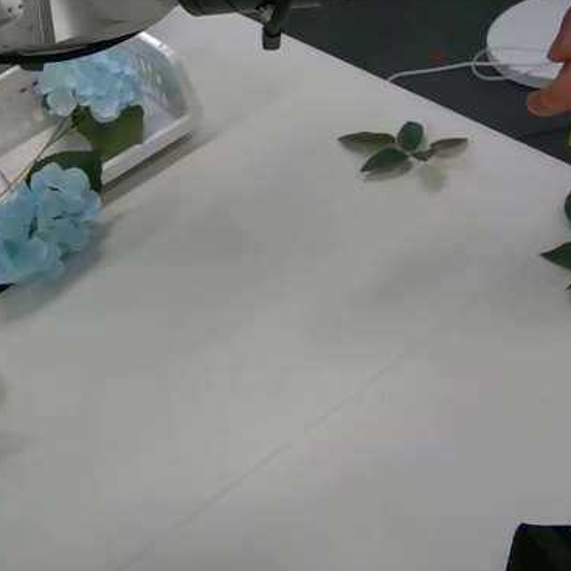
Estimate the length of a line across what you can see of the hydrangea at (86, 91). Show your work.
Actual size ≈ 12.2 cm
Edges: (46, 100), (137, 80)
Apparent size = sqrt((137 - 46)^2 + (100 - 80)^2) = 93 px
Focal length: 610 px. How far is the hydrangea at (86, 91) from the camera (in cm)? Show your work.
Distance from the camera = focal length * actual size / apparent size = 610 * 12.2 / 93 = 80.0 cm
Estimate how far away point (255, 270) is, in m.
0.66
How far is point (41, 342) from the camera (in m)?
0.68
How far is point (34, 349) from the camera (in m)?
0.67
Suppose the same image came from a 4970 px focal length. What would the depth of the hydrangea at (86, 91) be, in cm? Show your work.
Distance from the camera = focal length * actual size / apparent size = 4970 * 12.2 / 93 = 652.0 cm
